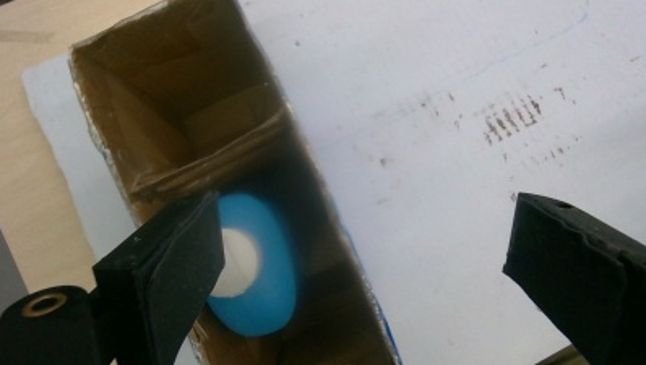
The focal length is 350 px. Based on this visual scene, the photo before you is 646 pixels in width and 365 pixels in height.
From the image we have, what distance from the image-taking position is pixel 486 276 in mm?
361

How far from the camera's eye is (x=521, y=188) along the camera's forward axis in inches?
14.55

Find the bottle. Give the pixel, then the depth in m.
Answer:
(265, 270), 0.184 m

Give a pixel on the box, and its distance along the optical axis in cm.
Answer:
(180, 111), 34.4 cm

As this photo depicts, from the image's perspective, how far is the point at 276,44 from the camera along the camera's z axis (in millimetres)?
377

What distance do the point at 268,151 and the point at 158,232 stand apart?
0.599 ft

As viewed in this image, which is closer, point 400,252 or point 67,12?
point 400,252

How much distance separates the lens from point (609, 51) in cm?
38.5

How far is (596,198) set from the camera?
0.371 metres

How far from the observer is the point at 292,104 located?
371 millimetres

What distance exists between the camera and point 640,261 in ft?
0.197

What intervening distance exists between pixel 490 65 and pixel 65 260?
0.499 m

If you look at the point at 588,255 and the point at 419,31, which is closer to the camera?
the point at 588,255

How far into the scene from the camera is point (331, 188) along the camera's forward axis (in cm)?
36.4

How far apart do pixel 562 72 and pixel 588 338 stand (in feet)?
1.339

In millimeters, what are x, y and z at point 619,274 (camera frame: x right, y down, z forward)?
(52, 16, 61)

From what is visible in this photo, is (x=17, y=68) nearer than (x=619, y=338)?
No

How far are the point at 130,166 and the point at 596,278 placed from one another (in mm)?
223

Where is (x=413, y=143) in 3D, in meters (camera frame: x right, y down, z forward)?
(0.095, -0.041, 0.370)
